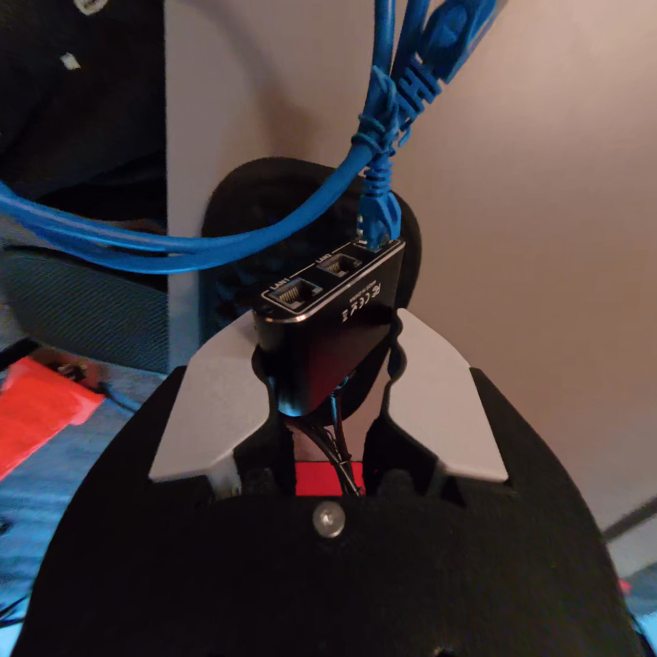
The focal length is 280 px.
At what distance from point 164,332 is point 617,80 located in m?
0.315

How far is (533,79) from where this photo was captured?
12.9 centimetres

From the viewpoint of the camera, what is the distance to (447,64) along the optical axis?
3.01 inches

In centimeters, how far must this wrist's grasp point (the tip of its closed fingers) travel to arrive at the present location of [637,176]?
18.7

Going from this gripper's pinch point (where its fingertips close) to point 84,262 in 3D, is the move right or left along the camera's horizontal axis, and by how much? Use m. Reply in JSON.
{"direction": "left", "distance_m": 0.186}

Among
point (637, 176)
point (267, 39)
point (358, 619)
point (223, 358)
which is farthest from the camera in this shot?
point (637, 176)

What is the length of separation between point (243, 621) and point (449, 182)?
183 mm

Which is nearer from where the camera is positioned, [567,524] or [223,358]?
[567,524]

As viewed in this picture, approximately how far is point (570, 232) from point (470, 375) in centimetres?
14.9

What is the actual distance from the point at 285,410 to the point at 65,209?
231 mm

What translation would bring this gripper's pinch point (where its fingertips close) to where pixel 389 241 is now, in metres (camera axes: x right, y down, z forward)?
(0.025, -0.028, -0.032)

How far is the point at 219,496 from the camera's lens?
6.5 cm

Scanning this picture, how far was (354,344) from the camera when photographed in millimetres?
115

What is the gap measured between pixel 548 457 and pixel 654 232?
0.202 meters

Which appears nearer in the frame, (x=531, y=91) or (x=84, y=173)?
(x=531, y=91)

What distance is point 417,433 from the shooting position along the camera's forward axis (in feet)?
0.228

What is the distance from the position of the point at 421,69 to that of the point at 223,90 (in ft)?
0.319

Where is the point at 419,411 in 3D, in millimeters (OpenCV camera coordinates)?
(25, 23, 75)

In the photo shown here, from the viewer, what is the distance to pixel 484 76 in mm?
128

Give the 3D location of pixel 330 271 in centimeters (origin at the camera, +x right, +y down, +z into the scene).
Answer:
(0.1, -2.1, 10.0)

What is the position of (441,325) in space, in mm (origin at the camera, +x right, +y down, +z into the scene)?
(82, -2, 200)

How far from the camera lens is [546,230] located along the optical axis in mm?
166

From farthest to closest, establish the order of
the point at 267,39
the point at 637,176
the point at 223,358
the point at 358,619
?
the point at 637,176, the point at 267,39, the point at 223,358, the point at 358,619

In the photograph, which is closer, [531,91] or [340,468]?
[531,91]

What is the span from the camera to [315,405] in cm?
11.6

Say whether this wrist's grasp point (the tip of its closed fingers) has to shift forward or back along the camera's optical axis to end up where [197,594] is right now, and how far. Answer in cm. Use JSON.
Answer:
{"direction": "back", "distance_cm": 10.4}

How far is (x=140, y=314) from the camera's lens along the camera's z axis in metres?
0.225
